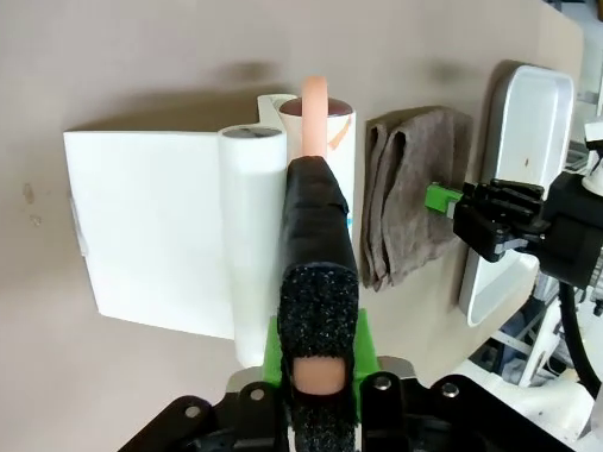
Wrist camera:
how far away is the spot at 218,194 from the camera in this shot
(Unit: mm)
174

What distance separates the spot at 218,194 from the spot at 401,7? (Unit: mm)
233

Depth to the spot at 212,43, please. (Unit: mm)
216

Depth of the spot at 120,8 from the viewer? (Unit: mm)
177

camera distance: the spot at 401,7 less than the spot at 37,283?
No.

